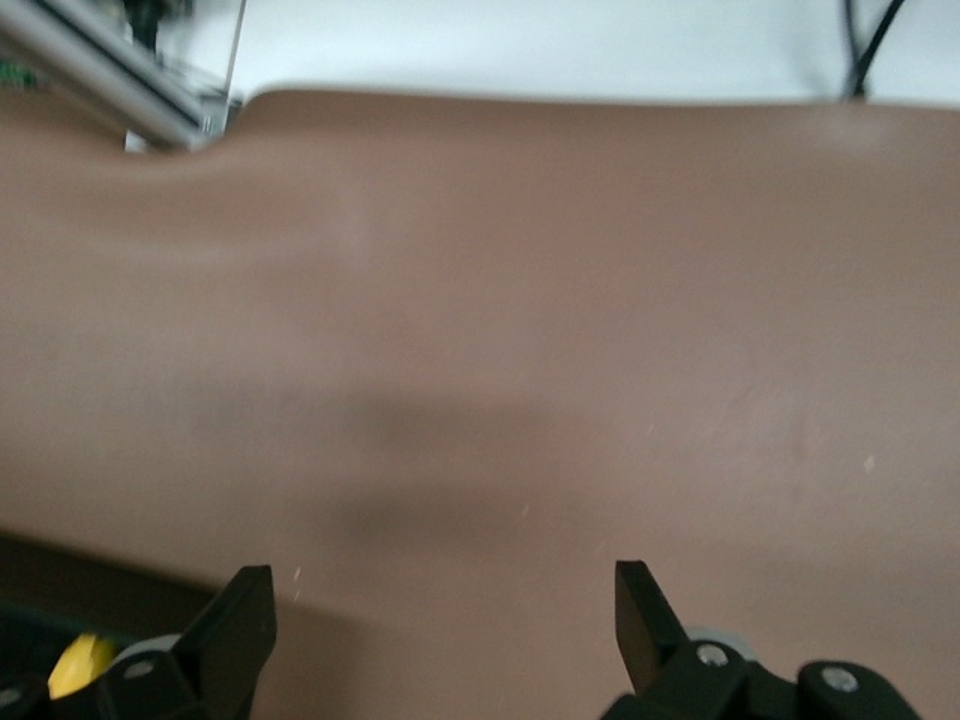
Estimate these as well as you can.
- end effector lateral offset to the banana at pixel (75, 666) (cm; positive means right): -23.1
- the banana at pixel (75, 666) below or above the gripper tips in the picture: below
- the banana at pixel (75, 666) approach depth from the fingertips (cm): 16.6
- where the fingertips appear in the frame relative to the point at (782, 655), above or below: above
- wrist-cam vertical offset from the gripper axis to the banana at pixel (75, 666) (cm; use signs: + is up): -14.2
